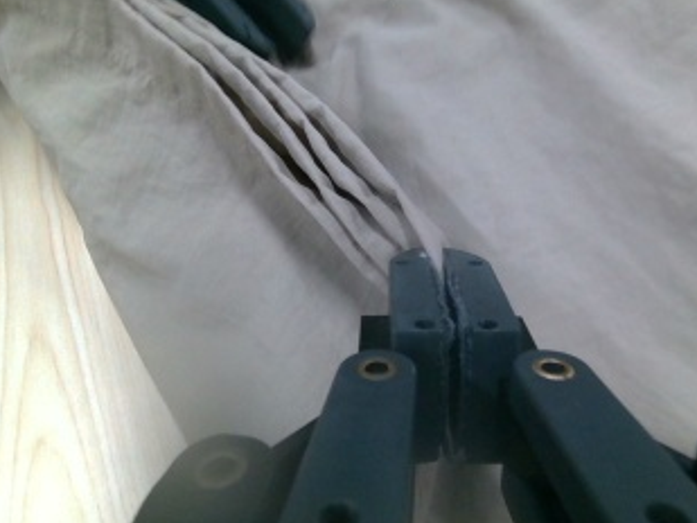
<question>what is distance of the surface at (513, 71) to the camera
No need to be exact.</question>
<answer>19 cm.</answer>
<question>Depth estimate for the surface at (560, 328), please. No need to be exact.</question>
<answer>12 cm.</answer>
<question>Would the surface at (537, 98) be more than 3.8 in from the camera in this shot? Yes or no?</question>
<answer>Yes.</answer>
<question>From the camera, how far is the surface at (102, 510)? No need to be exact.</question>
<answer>14 cm.</answer>
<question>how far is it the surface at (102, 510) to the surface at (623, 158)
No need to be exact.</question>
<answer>19 cm.</answer>
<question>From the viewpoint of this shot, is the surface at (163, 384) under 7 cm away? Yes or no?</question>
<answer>No.</answer>
